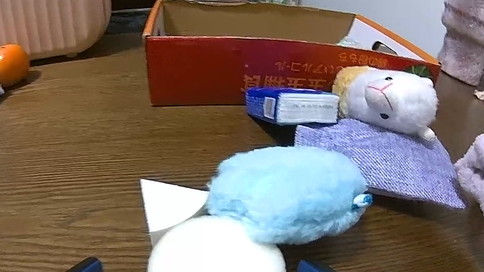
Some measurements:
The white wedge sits 0.173 metres from the camera.
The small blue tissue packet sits 0.221 metres from the camera.
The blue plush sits 0.136 metres from the camera.
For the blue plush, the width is 0.047 metres.
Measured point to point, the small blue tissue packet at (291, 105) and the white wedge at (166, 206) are 0.118 metres apart.
